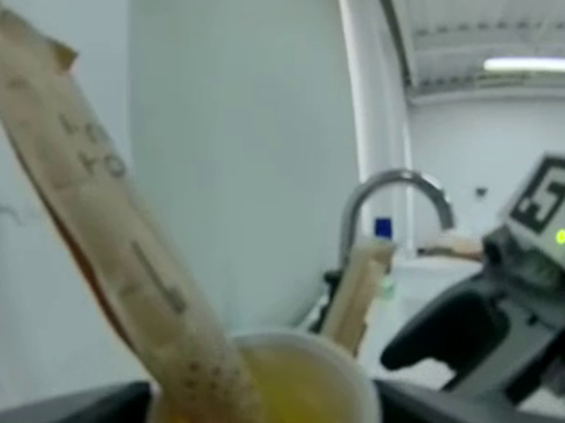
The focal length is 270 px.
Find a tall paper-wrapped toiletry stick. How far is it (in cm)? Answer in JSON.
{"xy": [148, 294], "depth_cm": 7.2}
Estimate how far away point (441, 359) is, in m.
0.180
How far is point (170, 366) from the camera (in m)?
0.074
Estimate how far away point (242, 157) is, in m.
0.495
